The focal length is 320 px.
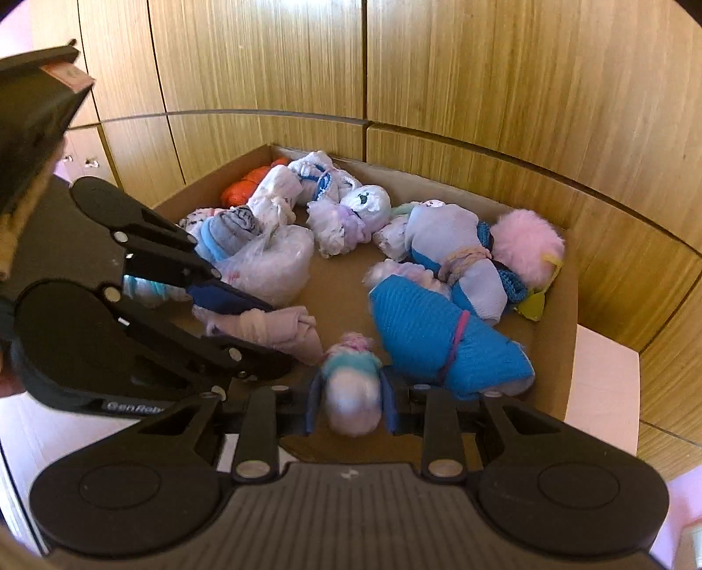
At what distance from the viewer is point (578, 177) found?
18.1cm

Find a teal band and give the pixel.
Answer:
(352,361)

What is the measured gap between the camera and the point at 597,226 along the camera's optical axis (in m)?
0.195

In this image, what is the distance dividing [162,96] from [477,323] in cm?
48.2

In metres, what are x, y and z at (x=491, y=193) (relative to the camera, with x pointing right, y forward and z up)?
(0.113, 0.232, 0.091)

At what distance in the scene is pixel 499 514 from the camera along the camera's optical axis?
0.042 metres

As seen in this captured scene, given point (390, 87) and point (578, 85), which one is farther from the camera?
point (390, 87)

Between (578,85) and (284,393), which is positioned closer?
(284,393)

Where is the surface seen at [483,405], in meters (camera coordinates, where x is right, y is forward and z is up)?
(0.037, 0.082, -0.028)

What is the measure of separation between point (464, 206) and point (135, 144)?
0.555 m

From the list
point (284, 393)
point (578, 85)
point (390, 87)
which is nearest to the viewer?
point (284, 393)

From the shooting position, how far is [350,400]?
119 mm

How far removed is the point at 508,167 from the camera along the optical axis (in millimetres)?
210

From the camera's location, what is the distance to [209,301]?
161mm

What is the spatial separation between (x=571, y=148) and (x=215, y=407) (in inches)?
10.12

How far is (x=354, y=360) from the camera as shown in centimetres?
13.1

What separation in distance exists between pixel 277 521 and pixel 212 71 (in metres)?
0.401

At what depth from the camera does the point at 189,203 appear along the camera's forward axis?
0.242 m
